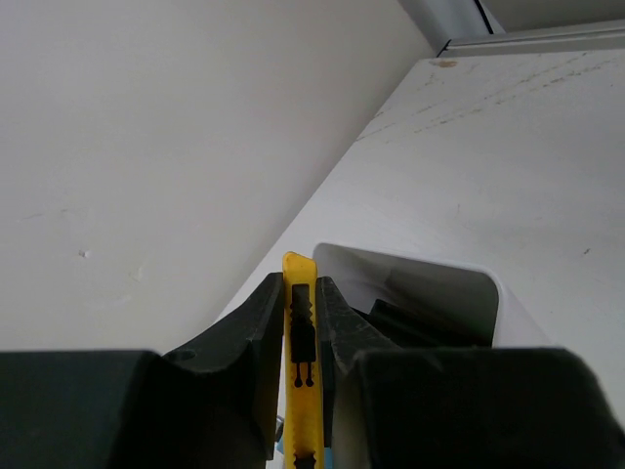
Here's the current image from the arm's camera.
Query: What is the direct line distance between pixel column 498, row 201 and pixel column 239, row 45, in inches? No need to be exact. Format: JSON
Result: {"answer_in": 12}
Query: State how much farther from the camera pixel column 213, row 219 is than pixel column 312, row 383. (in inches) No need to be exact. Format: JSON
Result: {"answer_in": 13}
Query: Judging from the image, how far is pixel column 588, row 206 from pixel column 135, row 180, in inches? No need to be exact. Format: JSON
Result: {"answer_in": 16}
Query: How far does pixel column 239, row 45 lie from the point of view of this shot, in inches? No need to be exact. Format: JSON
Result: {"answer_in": 16}
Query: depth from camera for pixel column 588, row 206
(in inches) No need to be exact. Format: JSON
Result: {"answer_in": 9}
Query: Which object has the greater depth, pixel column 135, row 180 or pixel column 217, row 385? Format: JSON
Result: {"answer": "pixel column 135, row 180"}
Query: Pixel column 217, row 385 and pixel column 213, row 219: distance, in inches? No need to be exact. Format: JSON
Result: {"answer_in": 17}
